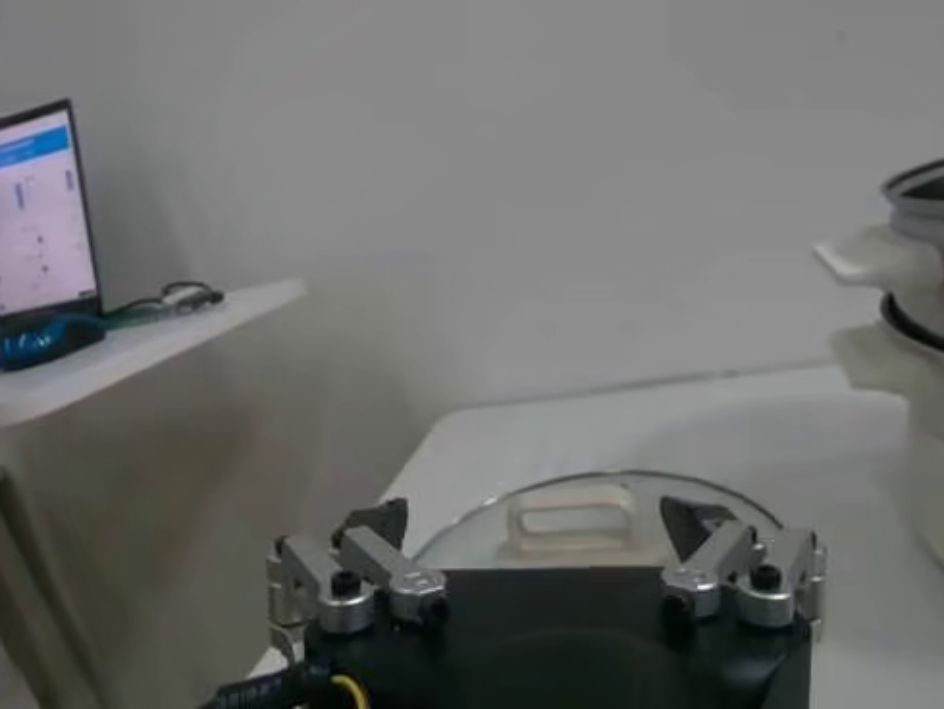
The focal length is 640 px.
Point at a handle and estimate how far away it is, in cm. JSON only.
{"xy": [879, 259], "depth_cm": 31.4}
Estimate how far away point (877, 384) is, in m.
0.334
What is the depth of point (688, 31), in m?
0.616
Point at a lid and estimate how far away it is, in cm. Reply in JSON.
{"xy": [580, 521], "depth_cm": 41.1}
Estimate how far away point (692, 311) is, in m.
0.702
